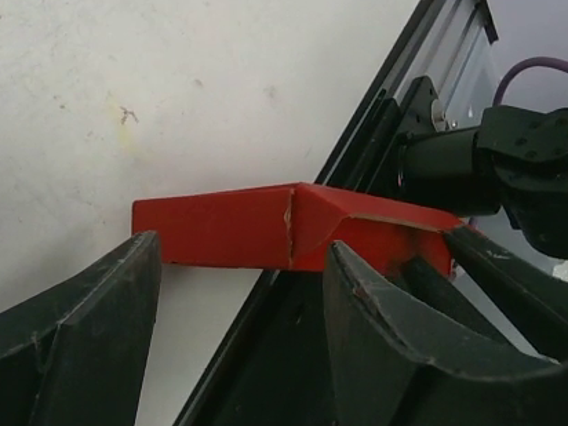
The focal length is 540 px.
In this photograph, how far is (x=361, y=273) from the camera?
11.4 centimetres

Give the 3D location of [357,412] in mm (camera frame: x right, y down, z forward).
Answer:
(13, 36, 100)

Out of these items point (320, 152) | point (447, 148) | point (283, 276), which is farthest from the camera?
point (447, 148)

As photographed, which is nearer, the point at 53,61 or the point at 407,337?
the point at 407,337

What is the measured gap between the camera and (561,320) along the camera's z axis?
0.174 m

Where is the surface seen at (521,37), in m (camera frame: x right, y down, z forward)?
(0.268, -0.198, 0.612)

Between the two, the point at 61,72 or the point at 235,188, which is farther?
the point at 235,188

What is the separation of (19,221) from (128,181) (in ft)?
0.156

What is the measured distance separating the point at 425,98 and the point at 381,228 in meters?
0.270

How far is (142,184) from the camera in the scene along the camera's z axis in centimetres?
22.1

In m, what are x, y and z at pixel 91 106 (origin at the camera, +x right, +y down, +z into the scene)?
(-0.074, -0.041, 0.204)

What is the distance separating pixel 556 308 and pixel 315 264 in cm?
7.9

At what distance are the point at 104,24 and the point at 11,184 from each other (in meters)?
0.076

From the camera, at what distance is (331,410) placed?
0.314m

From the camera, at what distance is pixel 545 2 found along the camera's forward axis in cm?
57.5

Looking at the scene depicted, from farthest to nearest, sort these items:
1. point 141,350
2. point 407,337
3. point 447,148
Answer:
1. point 447,148
2. point 141,350
3. point 407,337

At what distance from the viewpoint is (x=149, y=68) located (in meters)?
0.227

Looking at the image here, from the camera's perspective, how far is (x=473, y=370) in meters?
0.065

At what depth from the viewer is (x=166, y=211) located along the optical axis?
0.201m

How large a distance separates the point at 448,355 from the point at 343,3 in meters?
0.326

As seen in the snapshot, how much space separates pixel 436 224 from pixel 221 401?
12.6 centimetres

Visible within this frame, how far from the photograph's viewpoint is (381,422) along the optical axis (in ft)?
0.266

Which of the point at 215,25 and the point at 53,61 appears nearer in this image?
the point at 53,61
